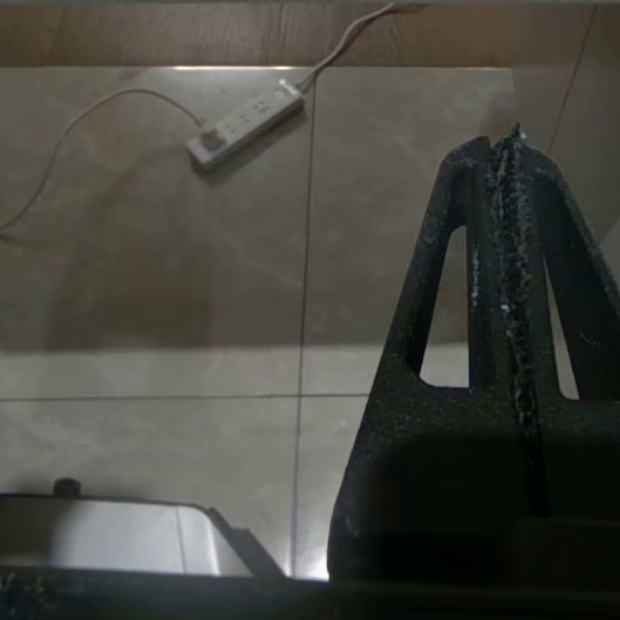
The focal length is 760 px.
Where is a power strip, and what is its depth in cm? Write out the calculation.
Location: (277, 103)
Edges: (193, 157), (296, 89)
Size in pixels = √((296 − 193)² + (157 − 89)²) = 123 px
Physical size ≈ 21.0 cm
Distance = focal length × physical size / size in pixels = 760 × 21.0 / 123 = 129.8 cm
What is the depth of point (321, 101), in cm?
135.2
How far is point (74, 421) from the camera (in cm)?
105.6
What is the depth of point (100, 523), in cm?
77.1
